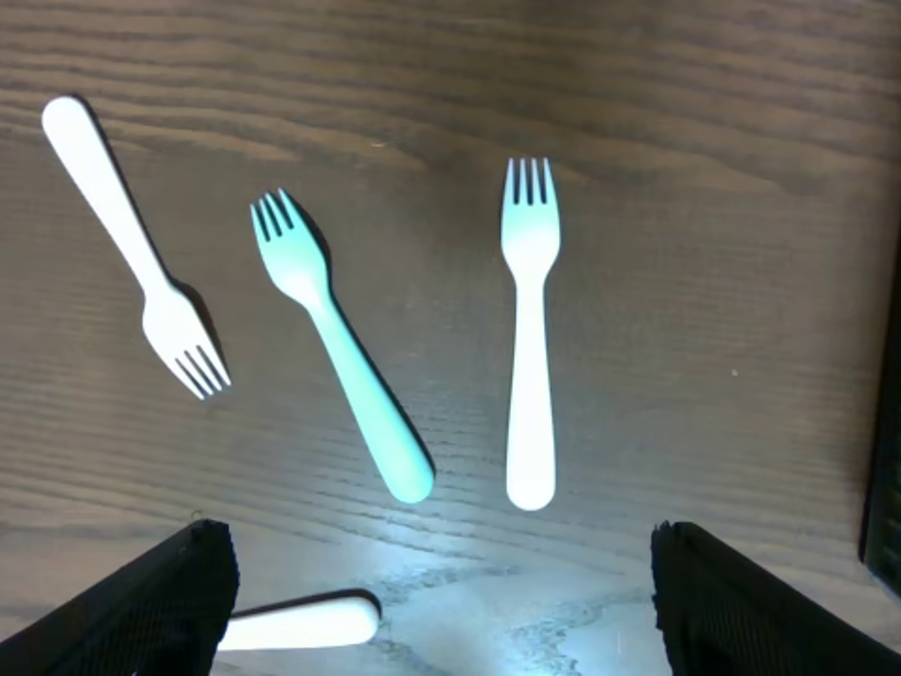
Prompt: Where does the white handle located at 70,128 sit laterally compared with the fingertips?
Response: 176 mm left.

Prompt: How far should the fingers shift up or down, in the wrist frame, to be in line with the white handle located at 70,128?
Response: 35 mm up.

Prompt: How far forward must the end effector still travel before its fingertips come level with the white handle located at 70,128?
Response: Around 233 mm.

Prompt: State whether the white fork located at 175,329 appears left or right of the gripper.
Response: Left.

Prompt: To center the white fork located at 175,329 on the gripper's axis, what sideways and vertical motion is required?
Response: 123 mm left, 49 mm down.

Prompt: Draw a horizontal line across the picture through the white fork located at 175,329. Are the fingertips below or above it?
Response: Below.

